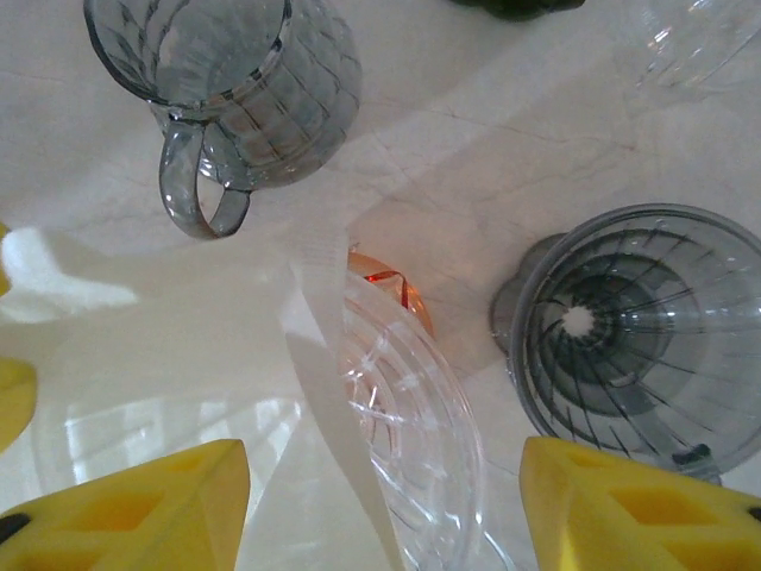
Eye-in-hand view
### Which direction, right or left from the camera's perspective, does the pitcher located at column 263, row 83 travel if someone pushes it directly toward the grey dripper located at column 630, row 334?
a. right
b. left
a.

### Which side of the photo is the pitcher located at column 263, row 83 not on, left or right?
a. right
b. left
a.

